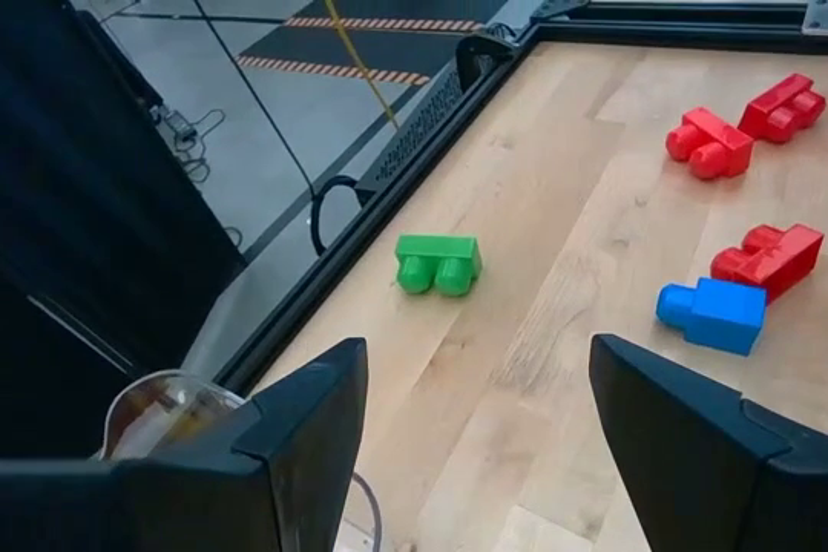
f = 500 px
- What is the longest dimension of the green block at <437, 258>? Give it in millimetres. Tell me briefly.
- Roughly 65 millimeters.
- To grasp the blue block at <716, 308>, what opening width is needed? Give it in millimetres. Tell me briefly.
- Roughly 41 millimeters.
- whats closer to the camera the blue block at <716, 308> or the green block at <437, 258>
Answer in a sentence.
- The closer one is the blue block.
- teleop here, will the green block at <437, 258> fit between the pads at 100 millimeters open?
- yes
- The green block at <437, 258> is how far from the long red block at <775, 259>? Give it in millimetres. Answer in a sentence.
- It comes to 228 millimeters.
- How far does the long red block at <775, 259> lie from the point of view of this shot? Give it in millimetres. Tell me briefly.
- Roughly 318 millimeters from the viewpoint.
